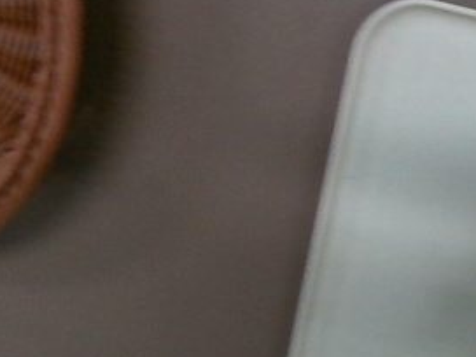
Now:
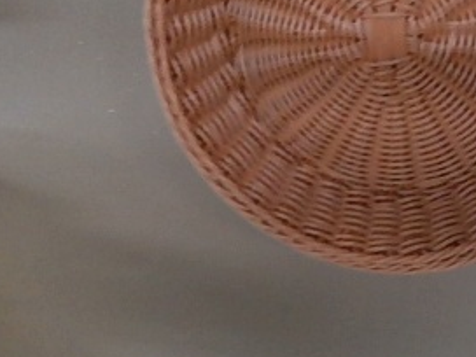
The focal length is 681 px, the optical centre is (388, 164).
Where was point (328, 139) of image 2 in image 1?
out of view
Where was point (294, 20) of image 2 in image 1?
out of view
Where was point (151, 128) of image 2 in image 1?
out of view
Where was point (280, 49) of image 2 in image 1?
out of view
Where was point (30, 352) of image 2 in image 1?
out of view
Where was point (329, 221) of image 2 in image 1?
out of view
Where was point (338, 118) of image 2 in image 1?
out of view
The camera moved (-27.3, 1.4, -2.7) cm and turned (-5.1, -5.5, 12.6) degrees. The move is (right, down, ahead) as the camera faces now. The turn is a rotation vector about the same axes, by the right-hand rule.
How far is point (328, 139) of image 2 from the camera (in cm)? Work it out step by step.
In image 1: out of view, so can't triangulate
Depth by eye ≈ 46.6 cm
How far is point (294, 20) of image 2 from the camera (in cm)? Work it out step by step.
In image 1: out of view, so can't triangulate
Depth by eye ≈ 44.0 cm
